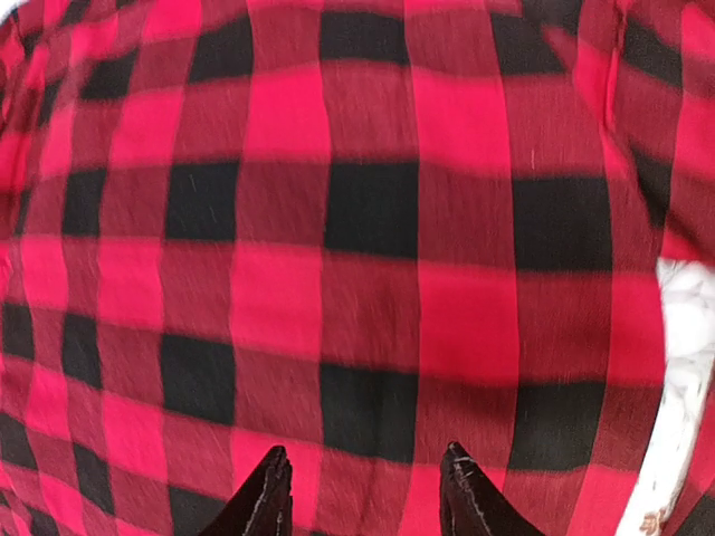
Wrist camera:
distance camera the surface at (132, 16)
[inches] Answer in JSON. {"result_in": 7.0}
Give me the range from the camera to the surface at (442, 264). [inches] Answer in JSON. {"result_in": 5.4}
Who is nearer to the camera, the surface at (170, 166) or the surface at (628, 422)? Answer in JSON. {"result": "surface at (628, 422)"}
Can you tell if the surface at (611, 250) is more than 10 inches away from the camera? Answer in JSON. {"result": false}
I'm wondering how far the surface at (170, 166) is from the surface at (132, 16). [inches] Answer in JSON. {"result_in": 5.1}
What is the distance between the camera and the surface at (560, 374) in inches? Answer in JSON. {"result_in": 5.0}
